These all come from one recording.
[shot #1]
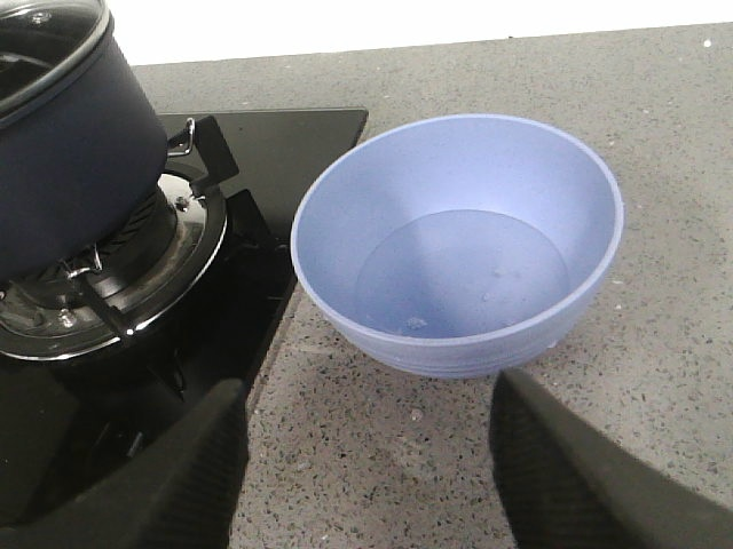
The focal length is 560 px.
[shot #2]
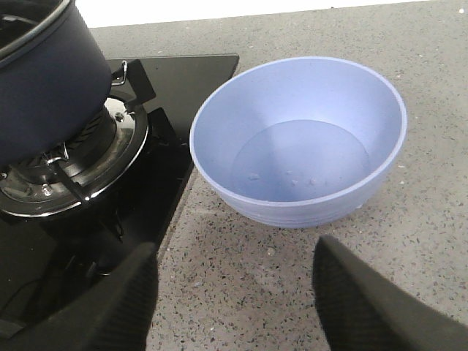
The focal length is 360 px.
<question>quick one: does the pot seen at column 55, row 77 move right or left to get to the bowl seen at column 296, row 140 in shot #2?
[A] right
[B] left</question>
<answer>A</answer>
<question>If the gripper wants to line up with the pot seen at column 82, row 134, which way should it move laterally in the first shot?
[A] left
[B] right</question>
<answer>A</answer>
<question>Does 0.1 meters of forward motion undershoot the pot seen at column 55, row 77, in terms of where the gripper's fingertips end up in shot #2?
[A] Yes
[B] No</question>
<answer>A</answer>
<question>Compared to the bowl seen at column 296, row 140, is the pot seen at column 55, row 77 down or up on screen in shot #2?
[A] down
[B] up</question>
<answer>B</answer>
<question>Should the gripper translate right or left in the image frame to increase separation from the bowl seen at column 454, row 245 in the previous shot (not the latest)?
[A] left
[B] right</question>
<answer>A</answer>
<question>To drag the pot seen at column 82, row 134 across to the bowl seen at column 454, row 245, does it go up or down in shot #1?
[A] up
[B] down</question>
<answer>B</answer>
